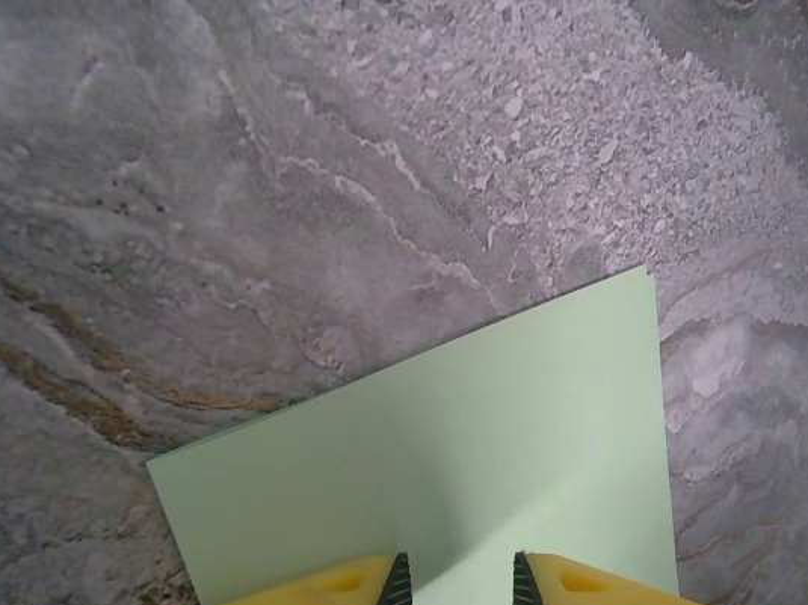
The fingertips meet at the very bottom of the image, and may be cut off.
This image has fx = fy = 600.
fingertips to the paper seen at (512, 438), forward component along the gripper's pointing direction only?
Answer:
2.0 cm from the fingertips.
